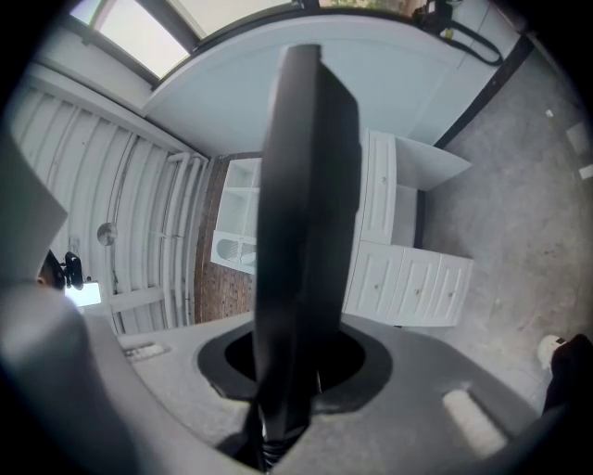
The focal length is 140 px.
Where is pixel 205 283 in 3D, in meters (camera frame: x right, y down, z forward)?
(-1.252, 0.594, 1.629)

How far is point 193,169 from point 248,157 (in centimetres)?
70.6

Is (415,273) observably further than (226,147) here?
No

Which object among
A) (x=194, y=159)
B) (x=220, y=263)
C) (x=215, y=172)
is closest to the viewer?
(x=220, y=263)

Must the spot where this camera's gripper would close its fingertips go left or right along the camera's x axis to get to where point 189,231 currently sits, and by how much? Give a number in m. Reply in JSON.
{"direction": "left", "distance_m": 1.388}

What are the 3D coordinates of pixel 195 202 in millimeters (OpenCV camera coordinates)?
(-1317, -460, 1515)

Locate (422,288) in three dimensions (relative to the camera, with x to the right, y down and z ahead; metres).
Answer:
(0.604, 0.241, 0.538)

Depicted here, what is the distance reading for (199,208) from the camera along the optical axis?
162.7 centimetres

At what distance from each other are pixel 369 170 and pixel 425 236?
97.7 cm

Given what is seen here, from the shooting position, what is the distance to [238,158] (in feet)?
5.23

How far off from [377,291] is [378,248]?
0.675 feet

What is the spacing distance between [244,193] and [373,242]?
113.7 centimetres

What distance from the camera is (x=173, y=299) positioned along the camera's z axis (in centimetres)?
144.1

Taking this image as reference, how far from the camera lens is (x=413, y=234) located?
1.06m

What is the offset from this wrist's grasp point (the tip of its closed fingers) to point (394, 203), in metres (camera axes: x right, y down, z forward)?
(0.448, -0.217, 0.461)

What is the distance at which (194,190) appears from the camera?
1517 mm

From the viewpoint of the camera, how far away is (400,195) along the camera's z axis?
3.565 ft

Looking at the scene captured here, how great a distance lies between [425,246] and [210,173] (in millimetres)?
2664

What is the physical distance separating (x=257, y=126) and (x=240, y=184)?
59.9 cm

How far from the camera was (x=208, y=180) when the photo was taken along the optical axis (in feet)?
5.47

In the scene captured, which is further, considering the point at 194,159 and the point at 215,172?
the point at 215,172

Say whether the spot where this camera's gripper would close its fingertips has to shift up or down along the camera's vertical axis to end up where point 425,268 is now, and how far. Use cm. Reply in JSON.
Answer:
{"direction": "down", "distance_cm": 9.1}

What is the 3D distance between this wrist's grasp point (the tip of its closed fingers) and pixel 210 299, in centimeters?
203.9

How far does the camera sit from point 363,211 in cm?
60.0

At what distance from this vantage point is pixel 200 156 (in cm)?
139.1

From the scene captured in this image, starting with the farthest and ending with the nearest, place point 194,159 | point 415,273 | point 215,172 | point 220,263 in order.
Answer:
point 215,172 > point 194,159 > point 220,263 > point 415,273

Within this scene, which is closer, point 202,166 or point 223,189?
point 223,189
